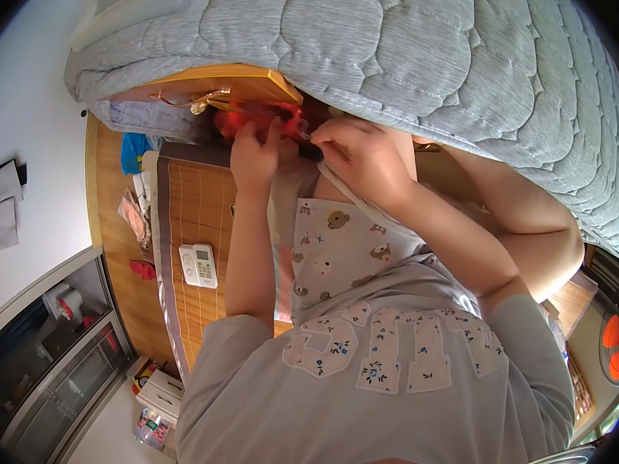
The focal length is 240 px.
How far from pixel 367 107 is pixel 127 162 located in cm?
111.0

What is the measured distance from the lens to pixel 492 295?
0.858 feet

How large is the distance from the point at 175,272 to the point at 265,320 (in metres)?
0.392

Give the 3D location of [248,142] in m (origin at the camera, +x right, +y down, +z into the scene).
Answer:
(-0.094, -0.142, 0.345)

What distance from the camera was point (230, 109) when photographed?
0.938ft

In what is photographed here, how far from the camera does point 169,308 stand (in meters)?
0.688

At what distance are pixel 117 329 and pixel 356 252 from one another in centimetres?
200.0

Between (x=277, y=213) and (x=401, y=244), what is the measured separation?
0.238 metres

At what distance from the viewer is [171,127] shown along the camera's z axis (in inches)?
15.58

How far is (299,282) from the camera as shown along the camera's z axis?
0.445 metres

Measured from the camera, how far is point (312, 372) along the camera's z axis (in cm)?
21.2

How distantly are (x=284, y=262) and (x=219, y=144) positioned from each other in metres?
0.341

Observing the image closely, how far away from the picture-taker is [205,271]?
591 millimetres

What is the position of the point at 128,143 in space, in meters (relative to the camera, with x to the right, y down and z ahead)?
(-0.803, -0.406, 0.775)

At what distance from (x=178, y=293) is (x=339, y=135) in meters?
0.687

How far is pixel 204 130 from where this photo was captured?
1.613 feet

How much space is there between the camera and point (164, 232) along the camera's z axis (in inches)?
22.79

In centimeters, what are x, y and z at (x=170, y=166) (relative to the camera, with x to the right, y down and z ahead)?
(-33.6, -16.3, 49.3)
